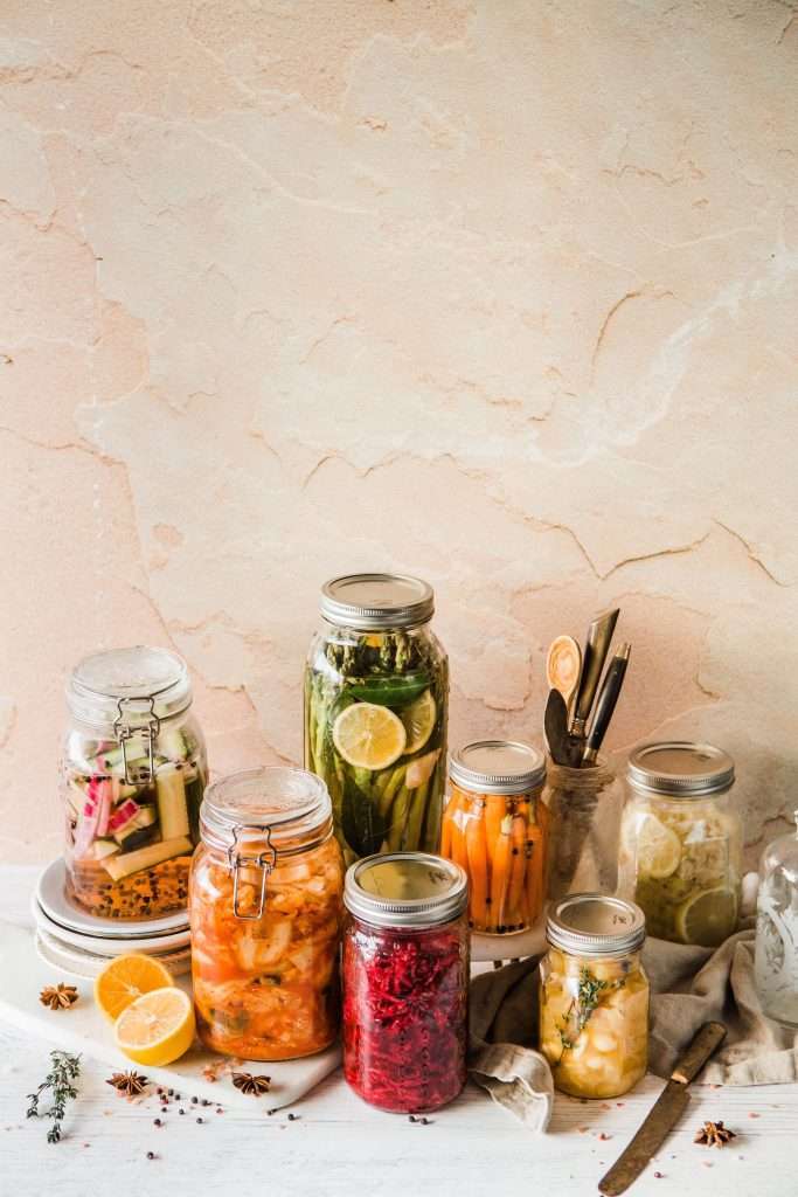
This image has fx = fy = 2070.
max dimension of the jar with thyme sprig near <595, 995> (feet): 0.5
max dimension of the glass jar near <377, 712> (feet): 0.7
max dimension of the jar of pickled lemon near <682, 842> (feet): 0.5
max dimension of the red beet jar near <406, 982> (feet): 0.6
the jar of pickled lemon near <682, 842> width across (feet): 0.3
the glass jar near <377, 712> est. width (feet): 0.3
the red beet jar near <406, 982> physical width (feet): 0.3
